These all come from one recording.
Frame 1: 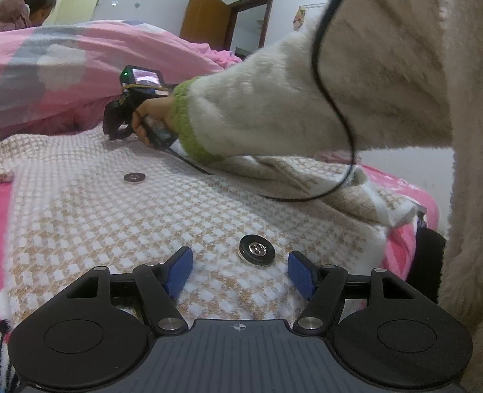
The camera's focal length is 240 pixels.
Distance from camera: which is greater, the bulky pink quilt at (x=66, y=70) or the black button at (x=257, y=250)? The bulky pink quilt.
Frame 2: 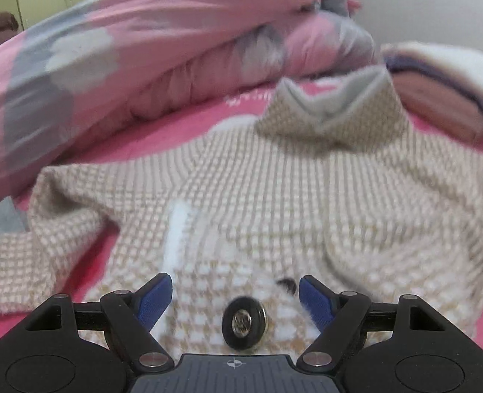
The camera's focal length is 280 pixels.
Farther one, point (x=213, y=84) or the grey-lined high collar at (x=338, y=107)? Point (x=213, y=84).
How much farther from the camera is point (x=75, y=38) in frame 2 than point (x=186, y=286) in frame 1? 22.2 cm.
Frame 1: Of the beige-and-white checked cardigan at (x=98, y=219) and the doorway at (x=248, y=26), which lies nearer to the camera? The beige-and-white checked cardigan.
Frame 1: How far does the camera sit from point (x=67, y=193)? Around 17.7 cm.
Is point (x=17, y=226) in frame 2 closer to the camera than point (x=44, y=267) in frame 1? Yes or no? No.
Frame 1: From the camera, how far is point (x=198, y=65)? Around 69.4 cm.
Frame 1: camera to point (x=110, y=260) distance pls Around 12.3 cm.
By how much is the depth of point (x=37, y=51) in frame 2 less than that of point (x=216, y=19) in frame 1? 192.9 cm.
